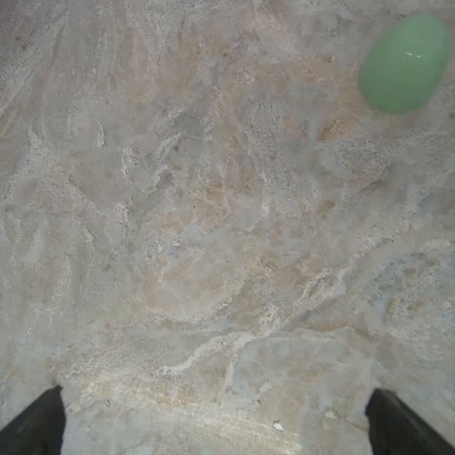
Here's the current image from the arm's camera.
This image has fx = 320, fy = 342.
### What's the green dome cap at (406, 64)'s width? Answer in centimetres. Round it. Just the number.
6

